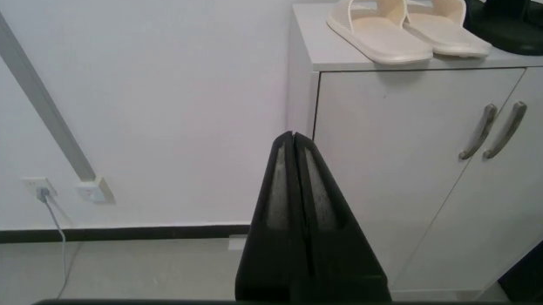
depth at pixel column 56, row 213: 0.773 meters
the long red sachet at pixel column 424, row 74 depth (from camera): can't see any long red sachet
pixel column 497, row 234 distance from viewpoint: 0.513 meters
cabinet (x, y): column 410, row 159
